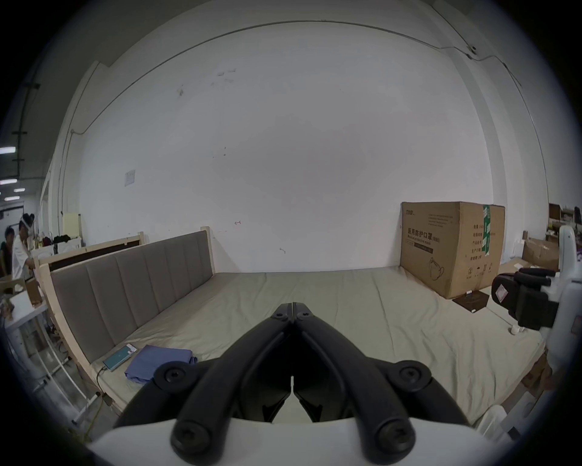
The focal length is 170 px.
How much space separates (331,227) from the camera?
121.4cm

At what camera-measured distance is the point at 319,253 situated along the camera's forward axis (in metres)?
1.245

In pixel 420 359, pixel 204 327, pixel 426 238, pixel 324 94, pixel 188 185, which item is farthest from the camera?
pixel 188 185

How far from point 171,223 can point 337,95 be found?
5.889 ft

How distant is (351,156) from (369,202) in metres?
0.365

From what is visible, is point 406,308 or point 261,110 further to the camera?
point 261,110

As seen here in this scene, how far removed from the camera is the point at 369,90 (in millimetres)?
1014

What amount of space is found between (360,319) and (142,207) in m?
2.047

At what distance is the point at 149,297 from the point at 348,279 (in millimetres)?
1144

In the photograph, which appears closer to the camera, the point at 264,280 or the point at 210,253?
the point at 264,280

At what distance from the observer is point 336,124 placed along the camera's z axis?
3.615 ft

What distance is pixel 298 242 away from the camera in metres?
1.249

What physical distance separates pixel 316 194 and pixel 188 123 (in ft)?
4.415

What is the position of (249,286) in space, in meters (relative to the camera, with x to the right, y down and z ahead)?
(-0.265, 0.331, 1.031)

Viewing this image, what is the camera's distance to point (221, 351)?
1.554ft

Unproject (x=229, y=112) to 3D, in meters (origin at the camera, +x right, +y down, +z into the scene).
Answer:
(-0.517, -1.018, 1.155)

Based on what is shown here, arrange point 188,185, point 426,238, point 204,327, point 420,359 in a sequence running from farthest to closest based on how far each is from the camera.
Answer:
point 188,185, point 426,238, point 204,327, point 420,359

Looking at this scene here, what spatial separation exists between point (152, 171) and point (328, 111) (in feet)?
5.598

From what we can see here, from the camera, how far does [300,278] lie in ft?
3.680

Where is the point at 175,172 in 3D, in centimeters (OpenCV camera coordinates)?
(-103.9, -54.8, 126.0)

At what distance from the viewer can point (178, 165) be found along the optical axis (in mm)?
1249

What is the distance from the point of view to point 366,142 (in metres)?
1.099

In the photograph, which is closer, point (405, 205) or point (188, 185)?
point (405, 205)
